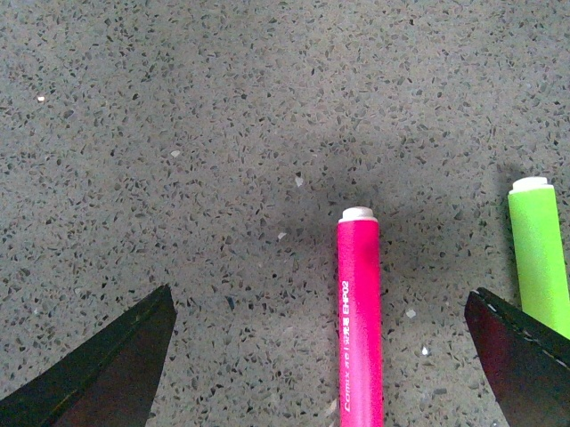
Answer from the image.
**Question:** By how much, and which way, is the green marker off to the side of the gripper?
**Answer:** Right 8.3 cm

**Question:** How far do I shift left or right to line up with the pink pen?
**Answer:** Right 1.8 cm

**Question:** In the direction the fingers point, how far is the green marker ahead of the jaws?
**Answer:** 2.7 cm

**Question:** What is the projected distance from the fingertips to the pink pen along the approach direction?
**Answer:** 1.3 cm

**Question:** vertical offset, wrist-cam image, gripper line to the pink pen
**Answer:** Down 2.3 cm

